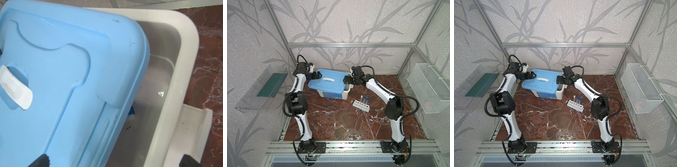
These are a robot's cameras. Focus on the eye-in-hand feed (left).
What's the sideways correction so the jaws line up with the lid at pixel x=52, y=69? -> 7.1 cm to the left
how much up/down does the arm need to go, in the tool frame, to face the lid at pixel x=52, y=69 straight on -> 3.2 cm up
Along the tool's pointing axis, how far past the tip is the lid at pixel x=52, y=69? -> 8.9 cm
